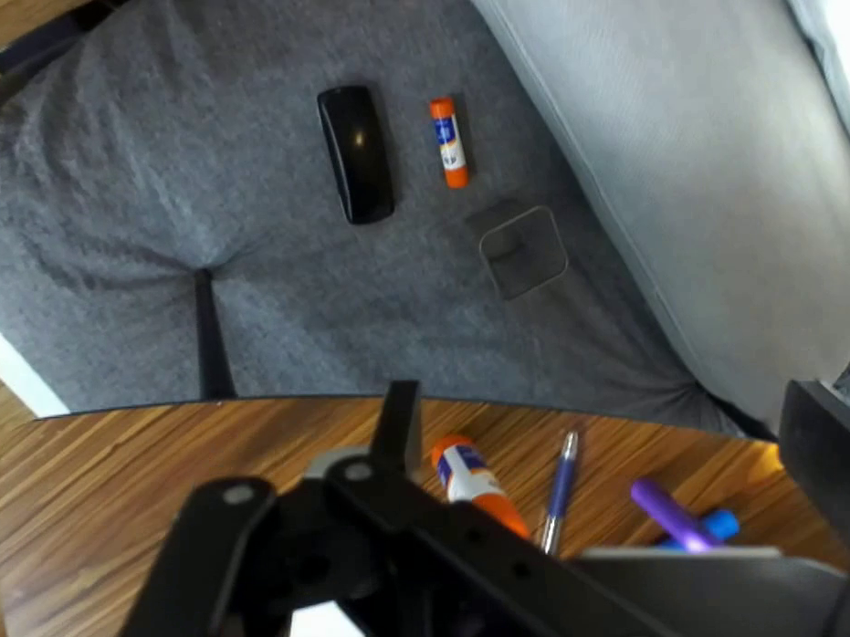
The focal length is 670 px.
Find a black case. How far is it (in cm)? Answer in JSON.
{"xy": [355, 155], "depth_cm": 76.2}
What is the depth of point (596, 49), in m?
0.661
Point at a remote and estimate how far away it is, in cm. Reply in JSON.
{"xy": [325, 630], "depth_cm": 37.9}
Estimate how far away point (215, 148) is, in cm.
75.3
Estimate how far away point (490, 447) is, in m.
0.400
